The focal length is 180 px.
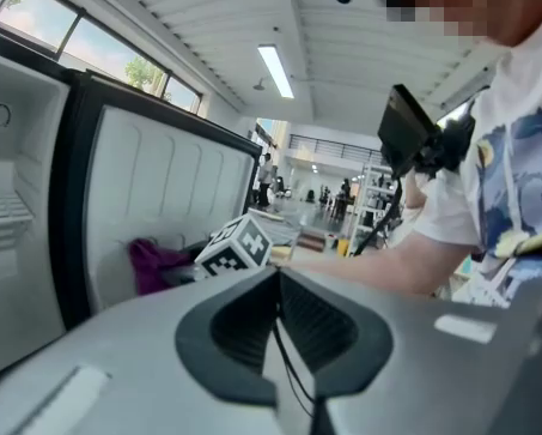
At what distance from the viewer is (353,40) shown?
3.905 feet

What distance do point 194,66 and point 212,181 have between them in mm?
2988

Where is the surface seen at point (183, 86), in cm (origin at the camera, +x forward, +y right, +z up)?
(242.3, -155.6, 220.1)

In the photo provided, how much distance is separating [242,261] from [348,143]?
3751 millimetres

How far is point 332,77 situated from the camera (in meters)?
1.97

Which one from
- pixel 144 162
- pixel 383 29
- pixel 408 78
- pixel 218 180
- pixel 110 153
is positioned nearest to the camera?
pixel 110 153

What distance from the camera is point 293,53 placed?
1.64 meters

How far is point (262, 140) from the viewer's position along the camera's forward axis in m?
3.59

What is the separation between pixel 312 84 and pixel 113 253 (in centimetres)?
291.8

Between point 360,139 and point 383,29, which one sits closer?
point 383,29

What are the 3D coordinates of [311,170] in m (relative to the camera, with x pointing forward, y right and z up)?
(3.583, 0.849, 0.954)

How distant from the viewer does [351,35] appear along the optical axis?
113.5 cm

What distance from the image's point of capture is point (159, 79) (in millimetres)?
1984

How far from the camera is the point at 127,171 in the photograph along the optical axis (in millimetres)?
210

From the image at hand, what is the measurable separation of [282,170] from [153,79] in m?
2.88

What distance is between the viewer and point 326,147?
3358 millimetres

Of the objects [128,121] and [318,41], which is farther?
[318,41]

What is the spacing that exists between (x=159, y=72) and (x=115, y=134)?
307.8 centimetres

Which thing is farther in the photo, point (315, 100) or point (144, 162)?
point (315, 100)

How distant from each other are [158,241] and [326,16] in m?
2.09

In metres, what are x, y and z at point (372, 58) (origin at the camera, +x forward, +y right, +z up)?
(1.369, 1.179, 1.742)

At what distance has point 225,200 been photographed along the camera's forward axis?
0.40 meters

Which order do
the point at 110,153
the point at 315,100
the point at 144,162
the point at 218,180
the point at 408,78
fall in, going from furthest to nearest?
the point at 315,100 > the point at 408,78 > the point at 218,180 > the point at 144,162 > the point at 110,153
